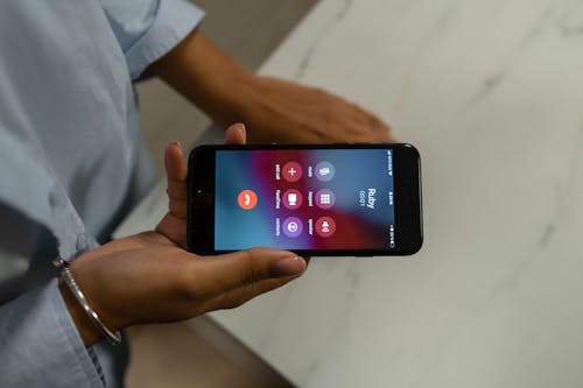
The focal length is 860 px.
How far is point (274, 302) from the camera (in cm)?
58.2
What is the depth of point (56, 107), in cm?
51.2
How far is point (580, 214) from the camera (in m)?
0.586
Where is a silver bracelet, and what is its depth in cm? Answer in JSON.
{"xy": [84, 302], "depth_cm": 50.3}
